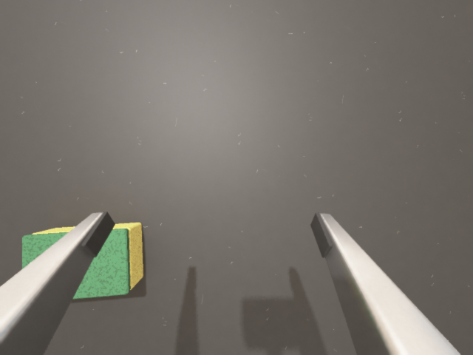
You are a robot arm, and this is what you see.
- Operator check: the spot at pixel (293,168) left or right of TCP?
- right
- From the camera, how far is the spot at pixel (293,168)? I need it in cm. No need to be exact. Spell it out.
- twenty-two centimetres
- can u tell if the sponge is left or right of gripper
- left
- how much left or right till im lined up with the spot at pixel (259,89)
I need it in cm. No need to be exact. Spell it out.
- four centimetres to the right
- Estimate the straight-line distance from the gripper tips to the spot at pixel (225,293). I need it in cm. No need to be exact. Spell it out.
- seventeen centimetres
